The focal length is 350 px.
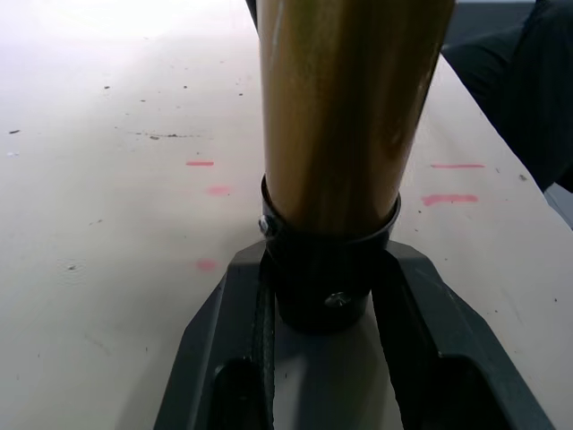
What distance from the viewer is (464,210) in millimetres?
130

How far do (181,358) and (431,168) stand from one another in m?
0.13

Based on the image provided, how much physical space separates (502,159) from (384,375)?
0.12m

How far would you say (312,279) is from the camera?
0.08 m

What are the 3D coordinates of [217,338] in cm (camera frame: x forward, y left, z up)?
(6.1, 1.2, -2.1)

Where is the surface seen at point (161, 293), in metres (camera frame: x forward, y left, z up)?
(0.100, 0.035, -0.022)

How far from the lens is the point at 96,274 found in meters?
0.10

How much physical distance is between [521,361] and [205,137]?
138mm

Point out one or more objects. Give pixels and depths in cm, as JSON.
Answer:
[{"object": "pump", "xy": [336, 117], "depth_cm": 5.5}]

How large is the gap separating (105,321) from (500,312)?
0.11 meters

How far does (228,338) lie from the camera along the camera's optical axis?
61 mm

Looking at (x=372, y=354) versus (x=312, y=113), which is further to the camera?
(x=372, y=354)

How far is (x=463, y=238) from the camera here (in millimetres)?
120

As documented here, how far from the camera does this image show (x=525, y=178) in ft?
0.47

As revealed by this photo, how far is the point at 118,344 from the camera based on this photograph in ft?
0.29

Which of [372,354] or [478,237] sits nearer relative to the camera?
[372,354]

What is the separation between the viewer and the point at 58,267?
0.348 feet

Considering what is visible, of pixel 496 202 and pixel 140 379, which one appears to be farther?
pixel 496 202
